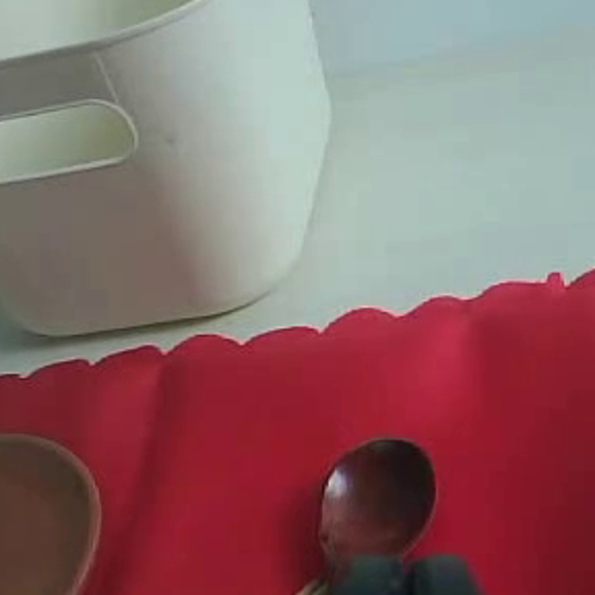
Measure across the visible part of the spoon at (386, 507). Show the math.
Real span ≈ 4.0 cm
Endpoints: (321, 507), (434, 507)
Apparent span = 434 - 321 = 113 px
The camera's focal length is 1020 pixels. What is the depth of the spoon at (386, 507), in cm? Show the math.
Distance from the camera = focal length * real span / apparent span = 1020 * 4.0 / 113 = 36.1 cm
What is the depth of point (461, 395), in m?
0.39
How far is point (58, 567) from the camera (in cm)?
36.1
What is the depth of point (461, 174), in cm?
54.1
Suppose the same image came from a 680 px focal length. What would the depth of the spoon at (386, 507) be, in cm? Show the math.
Distance from the camera = focal length * real span / apparent span = 680 * 4.0 / 113 = 24.1 cm
